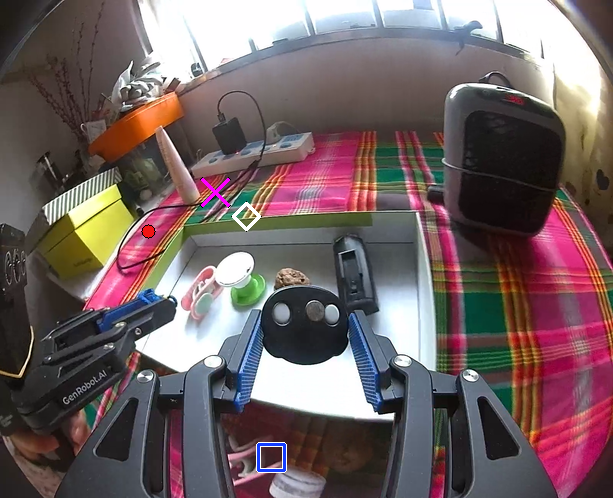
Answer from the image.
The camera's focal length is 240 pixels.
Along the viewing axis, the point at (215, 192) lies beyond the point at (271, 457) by twenty-seven centimetres.
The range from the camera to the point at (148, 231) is thirty-five centimetres.
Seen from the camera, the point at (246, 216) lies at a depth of twenty-nine centimetres.
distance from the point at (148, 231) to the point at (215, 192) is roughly fourteen centimetres
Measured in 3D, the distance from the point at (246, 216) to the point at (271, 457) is twenty-six centimetres.
